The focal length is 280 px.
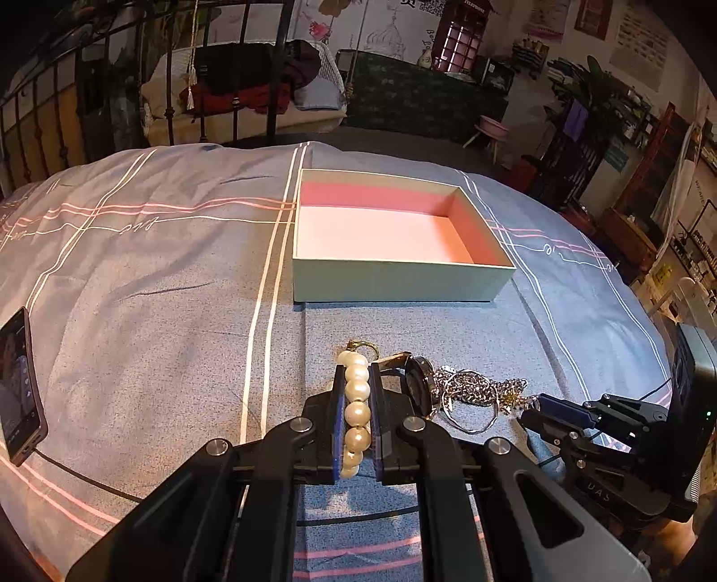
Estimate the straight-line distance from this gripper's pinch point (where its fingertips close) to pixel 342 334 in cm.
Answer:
8.0

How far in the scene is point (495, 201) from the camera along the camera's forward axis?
0.43m

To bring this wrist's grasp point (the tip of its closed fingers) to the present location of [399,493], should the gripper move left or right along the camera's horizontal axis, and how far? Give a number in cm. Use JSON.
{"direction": "right", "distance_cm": 2.4}

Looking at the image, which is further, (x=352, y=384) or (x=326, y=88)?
(x=326, y=88)

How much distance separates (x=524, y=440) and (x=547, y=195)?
2335mm

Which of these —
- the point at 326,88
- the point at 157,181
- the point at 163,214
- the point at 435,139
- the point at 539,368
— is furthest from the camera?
the point at 435,139

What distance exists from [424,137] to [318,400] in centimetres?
285.5

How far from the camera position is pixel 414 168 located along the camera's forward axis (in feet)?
1.48

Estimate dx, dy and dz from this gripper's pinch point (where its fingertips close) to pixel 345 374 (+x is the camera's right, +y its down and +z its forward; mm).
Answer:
(-5, -6, -24)

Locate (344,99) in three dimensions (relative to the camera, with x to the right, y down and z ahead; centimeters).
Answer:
(-7.7, -112.3, 122.4)

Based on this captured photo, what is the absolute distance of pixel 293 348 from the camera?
0.20 metres

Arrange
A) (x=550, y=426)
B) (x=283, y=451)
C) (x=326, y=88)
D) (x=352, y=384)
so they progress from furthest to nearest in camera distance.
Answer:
(x=326, y=88) → (x=550, y=426) → (x=352, y=384) → (x=283, y=451)

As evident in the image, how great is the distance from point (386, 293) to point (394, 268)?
1.16 inches

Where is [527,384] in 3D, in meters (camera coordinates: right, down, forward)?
(0.149, 0.074, 0.203)

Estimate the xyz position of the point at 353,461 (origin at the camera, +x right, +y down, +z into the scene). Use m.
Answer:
(-0.002, 0.061, 0.093)

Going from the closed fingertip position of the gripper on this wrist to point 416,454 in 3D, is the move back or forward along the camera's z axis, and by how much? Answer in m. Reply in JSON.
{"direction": "back", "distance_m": 0.065}

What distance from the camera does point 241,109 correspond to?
3.357ft

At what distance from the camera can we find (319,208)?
312mm

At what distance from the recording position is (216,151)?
0.39 m

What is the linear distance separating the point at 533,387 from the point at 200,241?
354 millimetres

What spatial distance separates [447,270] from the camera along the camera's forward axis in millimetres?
215

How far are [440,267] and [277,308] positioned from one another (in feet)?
0.44

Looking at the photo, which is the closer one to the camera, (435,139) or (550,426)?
(550,426)

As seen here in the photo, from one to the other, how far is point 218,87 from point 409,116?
178.6 cm

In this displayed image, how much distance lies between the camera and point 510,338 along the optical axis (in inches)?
9.29

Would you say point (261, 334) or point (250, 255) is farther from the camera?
point (250, 255)

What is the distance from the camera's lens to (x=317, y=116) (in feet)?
3.82
